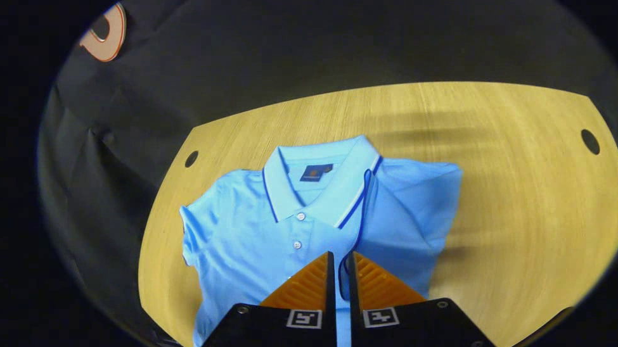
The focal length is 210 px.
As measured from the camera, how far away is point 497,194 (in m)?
0.142

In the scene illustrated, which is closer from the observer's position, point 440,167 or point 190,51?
point 440,167

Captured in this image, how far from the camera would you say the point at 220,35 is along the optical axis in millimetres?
217

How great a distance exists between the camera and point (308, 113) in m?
0.345

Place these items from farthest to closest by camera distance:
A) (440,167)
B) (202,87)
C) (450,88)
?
(202,87) > (450,88) > (440,167)

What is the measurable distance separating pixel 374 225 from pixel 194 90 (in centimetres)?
45.2

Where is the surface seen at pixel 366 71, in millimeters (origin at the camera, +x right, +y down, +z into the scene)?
(86, -182, 275)

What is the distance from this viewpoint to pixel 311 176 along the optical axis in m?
0.261

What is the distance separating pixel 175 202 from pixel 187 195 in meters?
0.054

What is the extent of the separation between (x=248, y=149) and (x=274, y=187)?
0.134m

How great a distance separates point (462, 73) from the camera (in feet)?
0.694

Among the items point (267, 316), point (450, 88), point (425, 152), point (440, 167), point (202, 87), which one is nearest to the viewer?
point (267, 316)

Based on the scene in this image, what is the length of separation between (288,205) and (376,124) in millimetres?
172

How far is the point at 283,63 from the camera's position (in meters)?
0.282

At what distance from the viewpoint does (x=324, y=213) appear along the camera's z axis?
220mm

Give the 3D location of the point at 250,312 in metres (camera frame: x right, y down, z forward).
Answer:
(-0.028, 0.068, 0.066)

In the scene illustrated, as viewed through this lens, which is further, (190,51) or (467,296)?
(190,51)

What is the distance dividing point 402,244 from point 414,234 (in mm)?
16

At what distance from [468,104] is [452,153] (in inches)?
4.21

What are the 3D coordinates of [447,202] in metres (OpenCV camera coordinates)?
(0.136, 0.035, 0.165)

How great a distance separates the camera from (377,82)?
0.959ft

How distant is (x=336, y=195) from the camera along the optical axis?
8.72 inches

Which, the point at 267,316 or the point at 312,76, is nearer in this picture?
the point at 267,316
